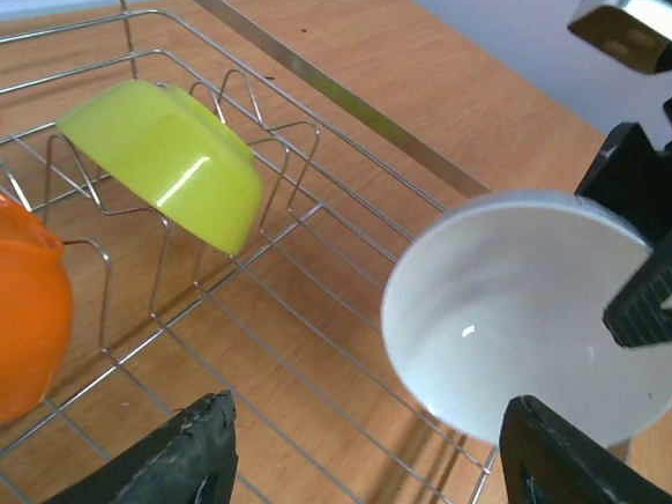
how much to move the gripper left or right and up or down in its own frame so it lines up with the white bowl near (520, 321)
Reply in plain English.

To center the white bowl near (520, 321) on the tool axis, the gripper moves 6.8 centimeters to the right and 4.2 centimeters down.

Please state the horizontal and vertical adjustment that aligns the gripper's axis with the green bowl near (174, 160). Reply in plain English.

Move 9.2 centimeters to the left and 2.3 centimeters up.

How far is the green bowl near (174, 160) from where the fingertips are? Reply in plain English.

16.5 centimeters in a straight line.

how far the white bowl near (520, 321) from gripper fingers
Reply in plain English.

Around 12.9 centimeters to the white bowl near (520, 321).

